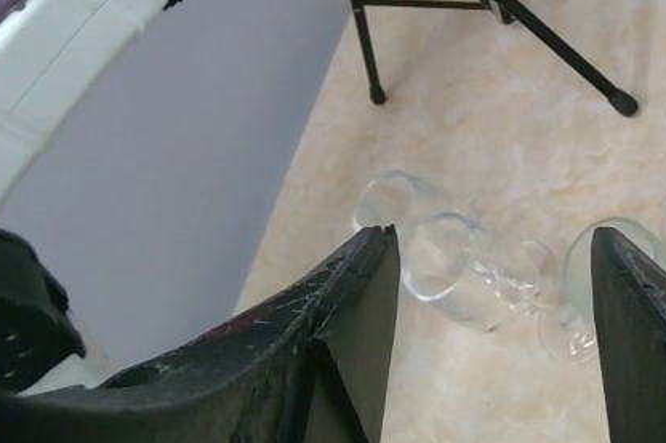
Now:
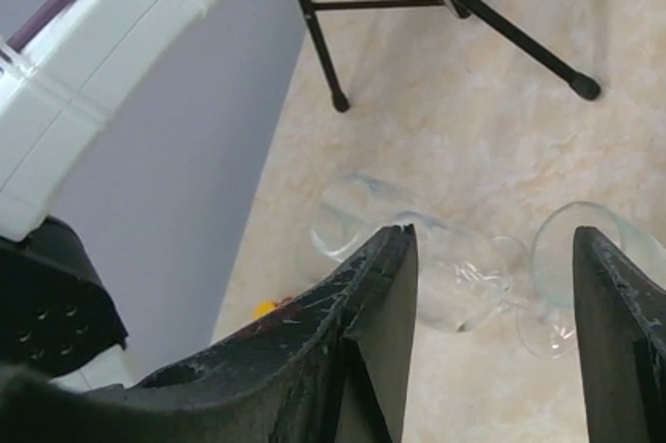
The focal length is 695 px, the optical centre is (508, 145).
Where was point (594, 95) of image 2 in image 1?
[632, 111]
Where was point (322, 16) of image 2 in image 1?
[368, 10]
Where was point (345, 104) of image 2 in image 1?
[381, 97]
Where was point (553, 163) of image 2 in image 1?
[585, 174]
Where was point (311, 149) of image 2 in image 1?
[345, 138]
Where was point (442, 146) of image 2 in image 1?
[476, 147]
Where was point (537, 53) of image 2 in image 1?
[580, 66]
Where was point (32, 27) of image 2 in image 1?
moved
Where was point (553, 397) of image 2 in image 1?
[569, 401]
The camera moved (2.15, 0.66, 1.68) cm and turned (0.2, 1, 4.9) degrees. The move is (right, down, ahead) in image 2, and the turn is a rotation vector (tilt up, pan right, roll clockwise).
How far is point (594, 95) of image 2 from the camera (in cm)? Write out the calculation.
Same point in image 1: (632, 111)
Lens distortion: small
Corrected for the turn = (632, 111) rotated by (-0.2, -1, -4.9) degrees = (616, 104)
Shift in x = 616 - 594 = 22 px
Pixels from centre = 616 - 508 = 108 px
Depth = (focal length × move right - pixels from centre × move ahead) / shift = (695 × 2.15 - 108 × 1.68) / 22 = (1494.25 - 181.44) / 22 = 1312.81 / 22 = 59.7 cm
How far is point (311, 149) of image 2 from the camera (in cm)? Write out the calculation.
Same point in image 1: (345, 138)
Lens distortion: small
Corrected for the turn = (345, 138) rotated by (-0.2, -1, -4.9) degrees = (332, 155)
Shift in x = 332 - 311 = 21 px
Pixels from centre = 332 - 508 = -176 px
Depth = (focal length × move right - pixels from centre × move ahead) / shift = (695 × 2.15 - (-176) × 1.68) / 21 = (1494.25 - (-295.68)) / 21 = 1789.93 / 21 = 85.2 cm
